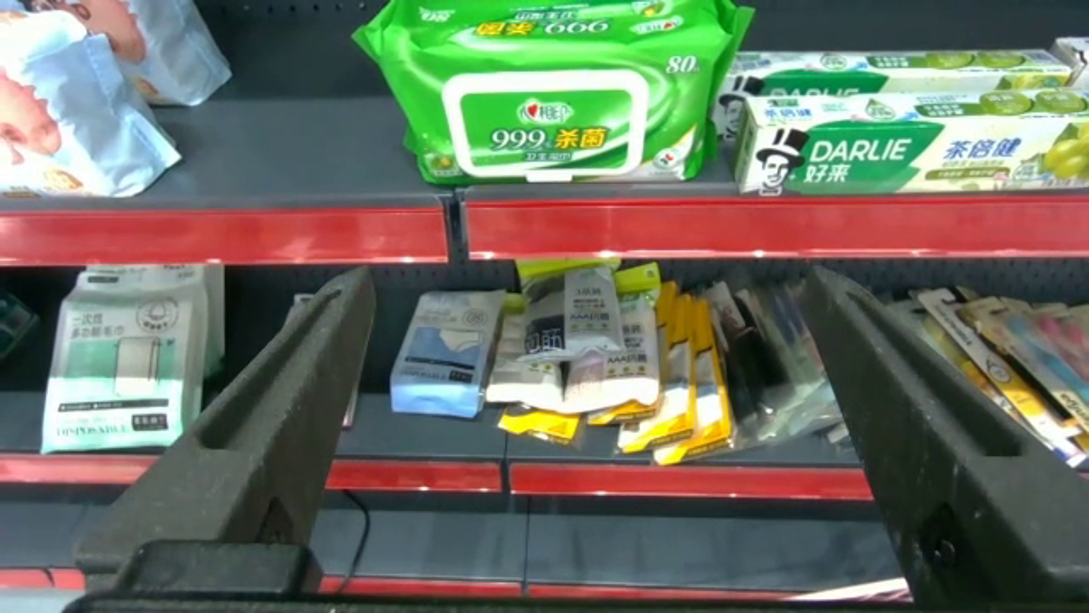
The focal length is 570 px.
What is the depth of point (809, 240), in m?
0.38
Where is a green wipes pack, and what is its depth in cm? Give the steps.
Position in the image: (553, 94)
Edge pixels: (393, 92), (710, 92)
Size in pixels = 710 - 393 = 317 px
True size: about 18.2 cm
Depth = focal length * true size / size in pixels = 570 * 18.2 / 317 = 32.7 cm
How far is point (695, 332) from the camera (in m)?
0.75
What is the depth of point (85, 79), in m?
0.38
